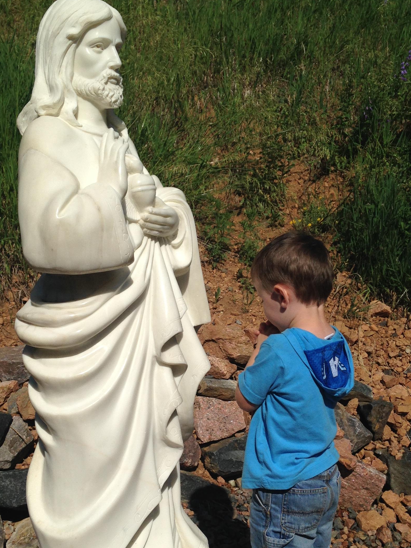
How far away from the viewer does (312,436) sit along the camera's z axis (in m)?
2.23

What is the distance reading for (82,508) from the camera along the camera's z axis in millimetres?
2210

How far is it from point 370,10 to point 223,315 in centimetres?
454

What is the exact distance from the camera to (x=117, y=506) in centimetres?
222

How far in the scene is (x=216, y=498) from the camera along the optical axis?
4164 millimetres

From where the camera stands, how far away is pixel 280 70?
23.9 ft

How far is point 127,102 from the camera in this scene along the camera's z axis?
20.2ft

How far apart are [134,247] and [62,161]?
0.34m

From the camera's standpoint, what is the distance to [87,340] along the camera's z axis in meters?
2.17

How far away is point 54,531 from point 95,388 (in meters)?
0.49

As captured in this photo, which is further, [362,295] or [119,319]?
[362,295]

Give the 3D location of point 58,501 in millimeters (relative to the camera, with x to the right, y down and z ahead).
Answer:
(-482, 747, 2231)

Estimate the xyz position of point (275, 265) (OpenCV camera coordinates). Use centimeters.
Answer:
(23, -3, 225)

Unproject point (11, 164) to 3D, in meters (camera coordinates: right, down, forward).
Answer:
(-1.36, -0.76, 4.90)

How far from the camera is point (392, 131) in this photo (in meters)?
6.64

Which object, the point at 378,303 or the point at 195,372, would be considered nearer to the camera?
the point at 195,372

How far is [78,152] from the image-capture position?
222 centimetres

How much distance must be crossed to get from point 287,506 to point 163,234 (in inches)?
39.0

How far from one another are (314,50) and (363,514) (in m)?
4.97

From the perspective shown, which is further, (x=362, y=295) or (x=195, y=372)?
(x=362, y=295)

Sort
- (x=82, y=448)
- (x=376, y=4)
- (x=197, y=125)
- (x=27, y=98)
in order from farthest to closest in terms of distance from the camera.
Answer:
(x=376, y=4), (x=197, y=125), (x=27, y=98), (x=82, y=448)

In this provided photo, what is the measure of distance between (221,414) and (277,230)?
226 cm

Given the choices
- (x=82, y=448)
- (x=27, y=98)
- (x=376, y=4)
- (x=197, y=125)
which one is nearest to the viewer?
(x=82, y=448)
